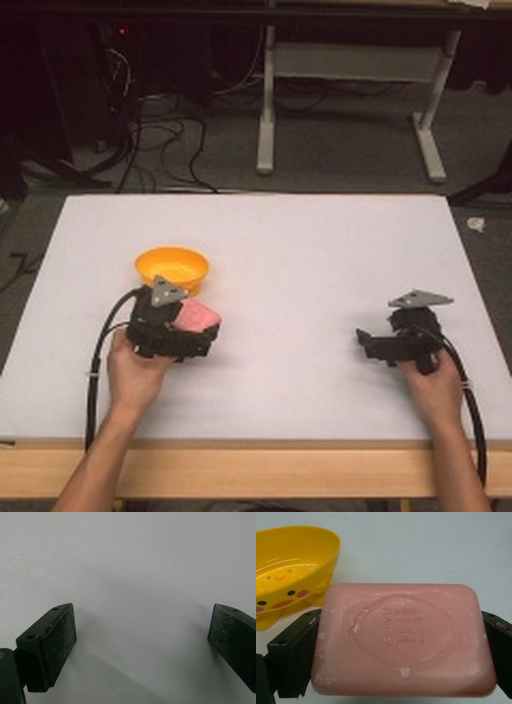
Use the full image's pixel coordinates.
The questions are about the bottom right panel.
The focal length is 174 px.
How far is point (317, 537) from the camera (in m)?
0.166
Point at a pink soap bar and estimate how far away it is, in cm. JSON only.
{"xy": [403, 638], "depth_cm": 7.2}
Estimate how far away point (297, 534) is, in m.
0.165
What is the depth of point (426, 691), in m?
0.066
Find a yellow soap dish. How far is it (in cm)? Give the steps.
Location: (270, 572)
Edges: (274, 528), (274, 622)
Span in the image = 622 - 528 = 94 px
True span: about 8.9 cm
Depth = focal length * true span / span in the image = 174 * 8.9 / 94 = 16.5 cm
